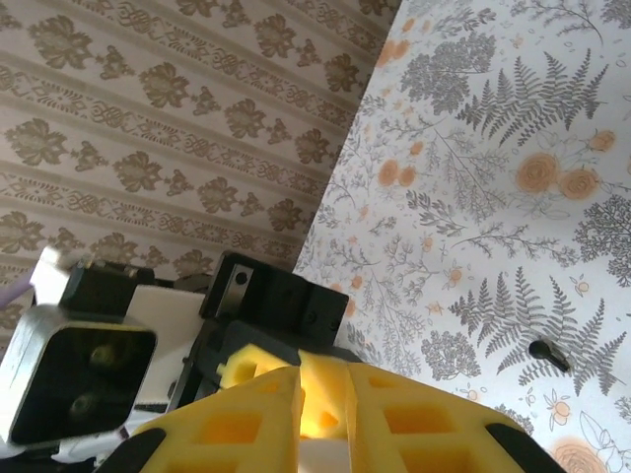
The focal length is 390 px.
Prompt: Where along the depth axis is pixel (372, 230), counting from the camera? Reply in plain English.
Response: Looking through the camera, pixel (372, 230) is about 55.6 cm away.

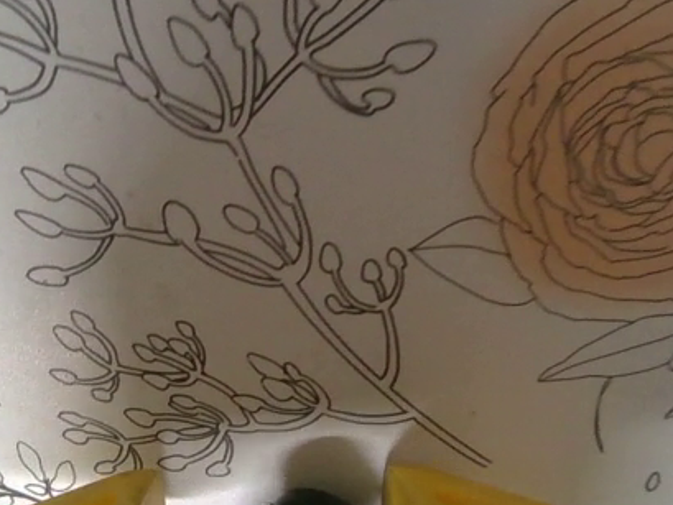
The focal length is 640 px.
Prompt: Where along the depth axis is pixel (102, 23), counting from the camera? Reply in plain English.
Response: Looking through the camera, pixel (102, 23) is about 6.7 cm away.

